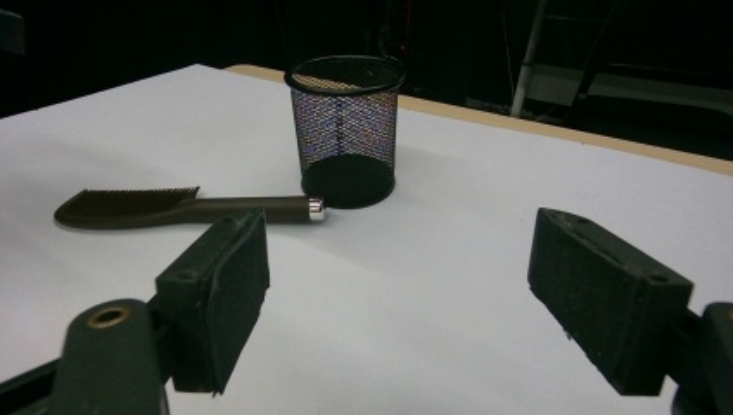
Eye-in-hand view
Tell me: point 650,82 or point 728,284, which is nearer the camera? point 728,284
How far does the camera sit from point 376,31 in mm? 1743
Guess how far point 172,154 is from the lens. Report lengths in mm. 378
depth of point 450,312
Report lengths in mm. 221
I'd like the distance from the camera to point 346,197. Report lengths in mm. 299
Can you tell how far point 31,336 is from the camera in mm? 209
